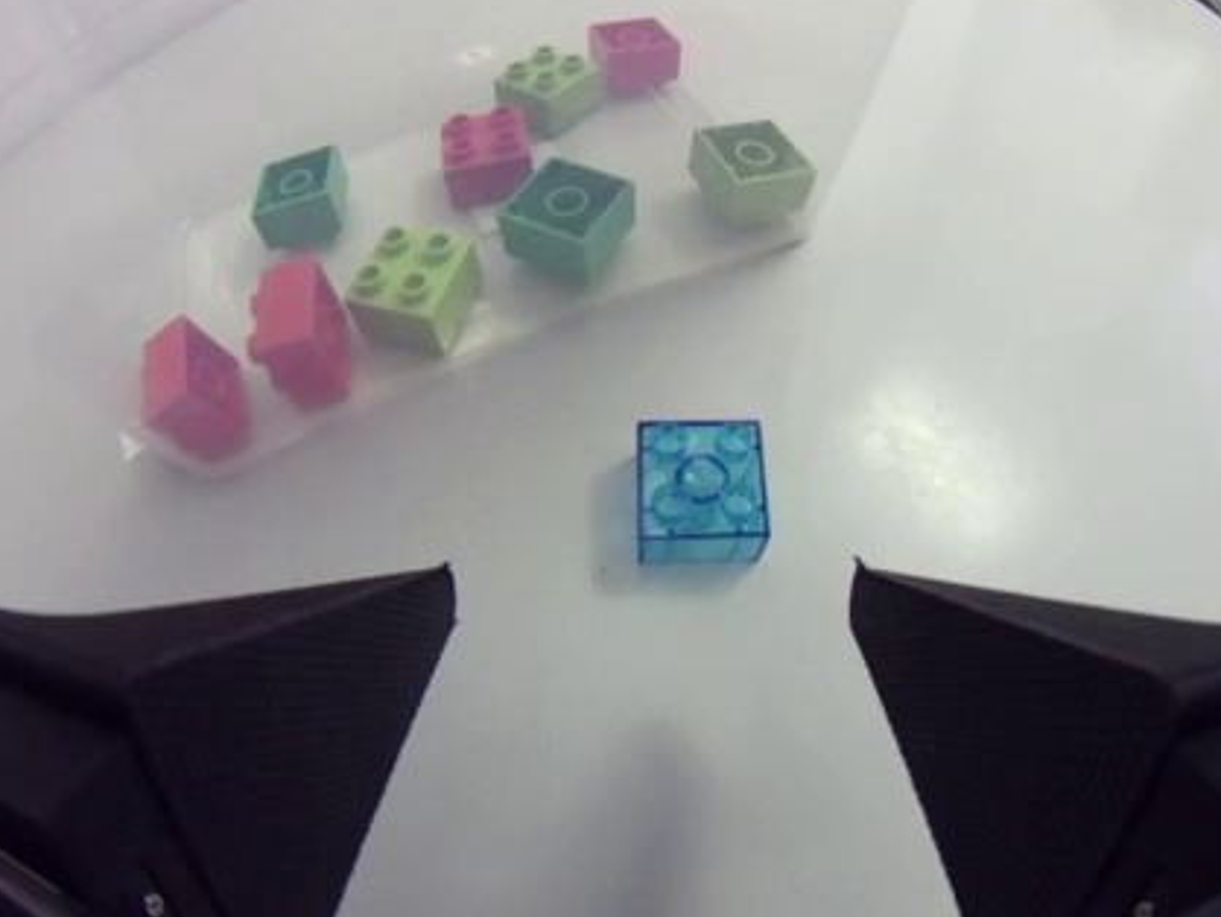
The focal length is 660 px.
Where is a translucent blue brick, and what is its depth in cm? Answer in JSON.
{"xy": [702, 492], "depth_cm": 15.6}
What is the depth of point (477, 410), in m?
0.187
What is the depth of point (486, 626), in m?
0.157
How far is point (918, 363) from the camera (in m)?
0.197
